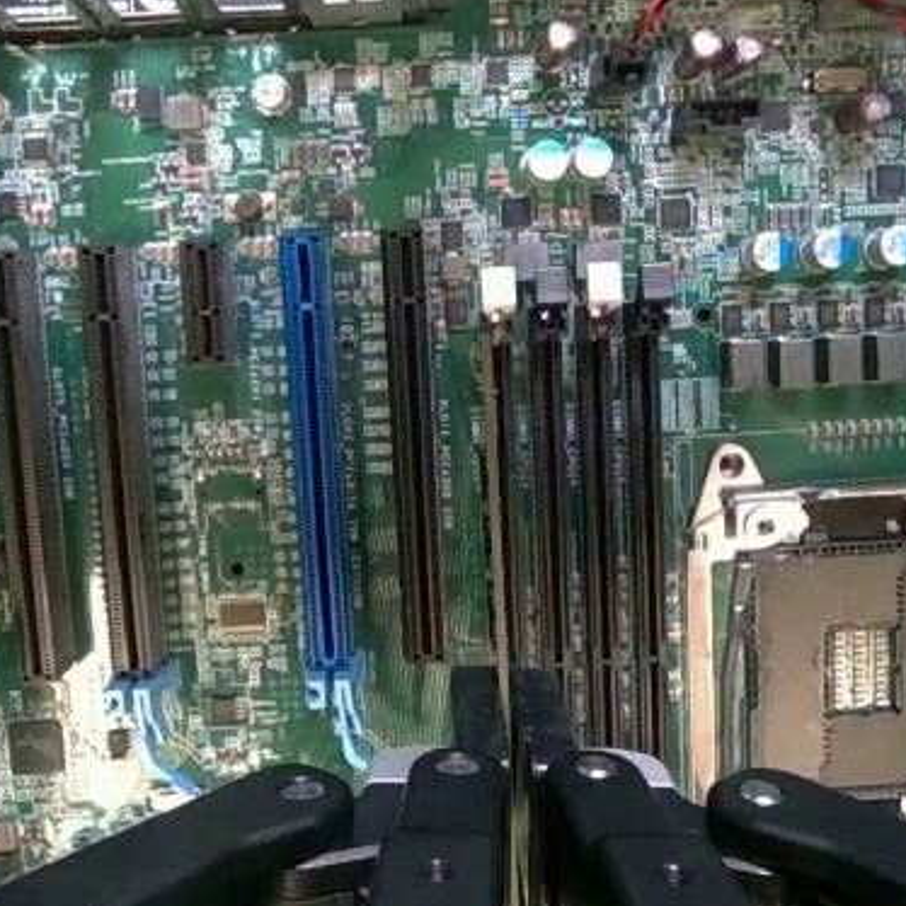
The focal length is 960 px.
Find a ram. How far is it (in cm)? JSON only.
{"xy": [502, 541], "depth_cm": 20.5}
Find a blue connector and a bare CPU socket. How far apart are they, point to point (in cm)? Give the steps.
Blue connector: at (311, 468), depth ≈ 19.8 cm
Bare CPU socket: at (856, 650), depth ≈ 20.9 cm
Offset across the image ≈ 12.5 cm
Depth offset = 20.9 − 19.8 = 1.1 cm
Straight-line distance = √(offset across the image² + depth offset²) = √(12.5² + 1.1²) = 12.5 cm
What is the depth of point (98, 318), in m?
0.192
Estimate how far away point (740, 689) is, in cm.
20.9
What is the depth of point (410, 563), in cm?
19.9
